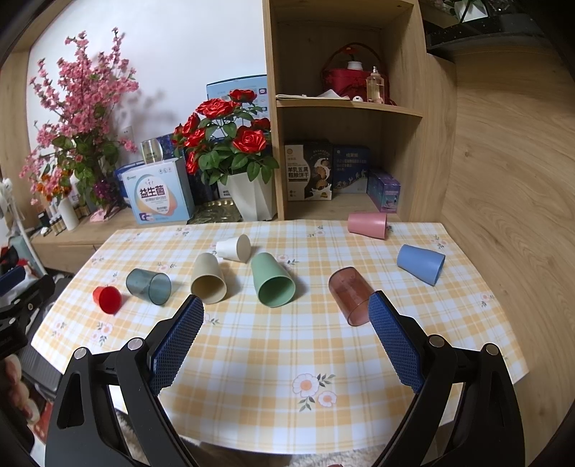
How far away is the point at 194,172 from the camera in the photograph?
1.926 ft

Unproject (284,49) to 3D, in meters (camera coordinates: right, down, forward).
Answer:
(0.002, -0.733, 0.626)

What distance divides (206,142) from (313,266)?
0.412 meters

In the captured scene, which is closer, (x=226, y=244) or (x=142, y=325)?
(x=142, y=325)

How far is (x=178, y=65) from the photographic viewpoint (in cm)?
68.5

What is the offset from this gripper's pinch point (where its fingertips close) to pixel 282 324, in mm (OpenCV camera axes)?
(-5, 115, 246)

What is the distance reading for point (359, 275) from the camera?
382 mm

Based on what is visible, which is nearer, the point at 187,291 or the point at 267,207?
the point at 187,291

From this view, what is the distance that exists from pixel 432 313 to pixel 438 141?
483 mm

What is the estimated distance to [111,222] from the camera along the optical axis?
2.870 ft

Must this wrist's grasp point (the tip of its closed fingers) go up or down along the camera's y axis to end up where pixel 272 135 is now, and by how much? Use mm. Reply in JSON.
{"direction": "up", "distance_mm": 305}

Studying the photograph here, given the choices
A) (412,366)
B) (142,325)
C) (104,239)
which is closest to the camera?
(412,366)

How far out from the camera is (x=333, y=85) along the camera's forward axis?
24.43 inches

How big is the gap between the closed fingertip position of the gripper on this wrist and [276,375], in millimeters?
236

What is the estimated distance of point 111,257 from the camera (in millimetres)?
573

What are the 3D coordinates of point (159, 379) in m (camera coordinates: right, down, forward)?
(-0.047, 0.052, 0.061)

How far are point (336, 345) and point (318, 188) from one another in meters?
0.624

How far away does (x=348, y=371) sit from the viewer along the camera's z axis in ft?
0.940

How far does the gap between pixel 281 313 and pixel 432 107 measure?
2.171 feet

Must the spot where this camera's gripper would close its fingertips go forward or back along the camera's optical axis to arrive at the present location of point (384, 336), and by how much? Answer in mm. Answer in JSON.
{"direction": "back", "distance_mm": 39}

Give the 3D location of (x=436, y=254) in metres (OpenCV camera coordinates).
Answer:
(0.325, 0.034, 0.396)

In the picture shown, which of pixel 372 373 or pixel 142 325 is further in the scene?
pixel 142 325

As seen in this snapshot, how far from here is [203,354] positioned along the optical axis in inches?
12.68

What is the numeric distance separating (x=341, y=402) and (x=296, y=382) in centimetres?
7.5

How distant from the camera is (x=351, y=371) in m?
0.285

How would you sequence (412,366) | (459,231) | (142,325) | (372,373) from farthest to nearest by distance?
(459,231), (142,325), (372,373), (412,366)

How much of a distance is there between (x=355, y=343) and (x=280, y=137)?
20.72 inches
